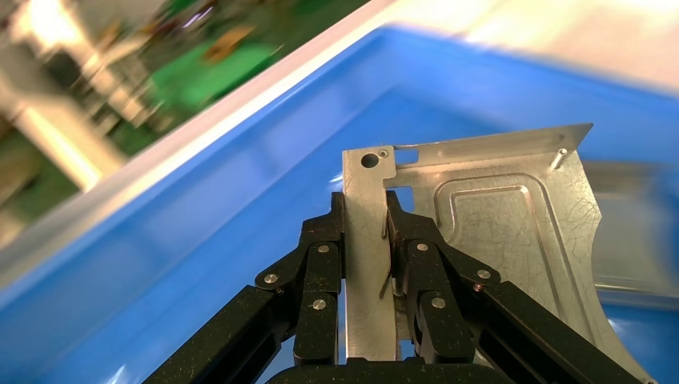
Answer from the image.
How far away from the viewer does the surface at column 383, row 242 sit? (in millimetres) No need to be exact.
150 millimetres
